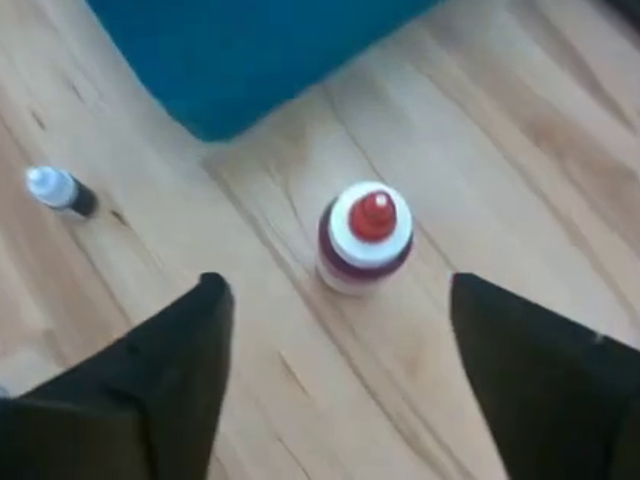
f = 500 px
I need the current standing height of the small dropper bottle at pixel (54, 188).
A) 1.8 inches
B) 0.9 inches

A)

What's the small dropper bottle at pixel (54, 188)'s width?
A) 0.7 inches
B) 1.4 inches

A)

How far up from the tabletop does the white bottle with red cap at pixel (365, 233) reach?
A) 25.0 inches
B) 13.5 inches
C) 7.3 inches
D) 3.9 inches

D)

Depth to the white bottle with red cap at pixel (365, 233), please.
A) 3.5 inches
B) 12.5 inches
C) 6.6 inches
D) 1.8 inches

C)

